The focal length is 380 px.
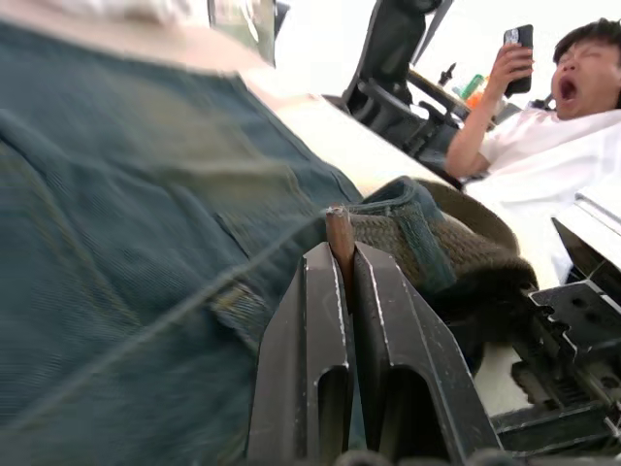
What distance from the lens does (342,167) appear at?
1.366 ft

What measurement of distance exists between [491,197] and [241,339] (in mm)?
857

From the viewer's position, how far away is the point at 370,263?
82mm

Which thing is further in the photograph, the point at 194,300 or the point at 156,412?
the point at 194,300

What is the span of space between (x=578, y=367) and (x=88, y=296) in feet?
0.66

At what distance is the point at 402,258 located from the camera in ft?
0.50

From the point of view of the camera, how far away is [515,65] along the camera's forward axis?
31.74 inches

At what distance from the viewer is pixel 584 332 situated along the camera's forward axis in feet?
0.51

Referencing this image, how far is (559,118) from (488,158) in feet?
0.59

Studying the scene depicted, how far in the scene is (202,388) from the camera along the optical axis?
0.418ft

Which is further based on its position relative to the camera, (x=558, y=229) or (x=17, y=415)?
(x=558, y=229)

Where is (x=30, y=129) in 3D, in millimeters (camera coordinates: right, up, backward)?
(-143, 52, -193)

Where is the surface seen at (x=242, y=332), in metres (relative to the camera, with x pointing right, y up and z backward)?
(-0.027, -0.039, -0.150)

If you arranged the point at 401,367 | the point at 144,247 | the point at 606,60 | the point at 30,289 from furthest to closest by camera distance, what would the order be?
the point at 606,60 → the point at 144,247 → the point at 30,289 → the point at 401,367

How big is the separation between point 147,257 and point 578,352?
0.19 metres

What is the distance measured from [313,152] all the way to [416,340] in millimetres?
363

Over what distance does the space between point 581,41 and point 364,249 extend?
1.08 meters

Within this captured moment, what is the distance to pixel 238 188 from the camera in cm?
26.7

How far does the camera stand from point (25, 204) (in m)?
0.16

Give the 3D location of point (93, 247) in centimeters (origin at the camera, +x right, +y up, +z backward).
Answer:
(-9.4, -0.7, -16.5)

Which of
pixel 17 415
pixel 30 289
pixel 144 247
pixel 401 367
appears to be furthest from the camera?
pixel 144 247

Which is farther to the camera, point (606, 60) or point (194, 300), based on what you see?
point (606, 60)

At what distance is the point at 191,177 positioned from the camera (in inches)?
9.81
